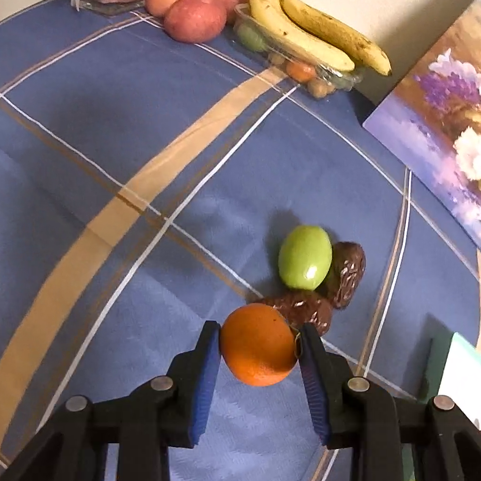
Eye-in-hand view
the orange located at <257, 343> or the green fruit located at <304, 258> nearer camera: The orange
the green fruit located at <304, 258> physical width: 3.9 centimetres
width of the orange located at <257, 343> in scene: 2.9 centimetres
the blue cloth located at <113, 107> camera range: 21.6 centimetres
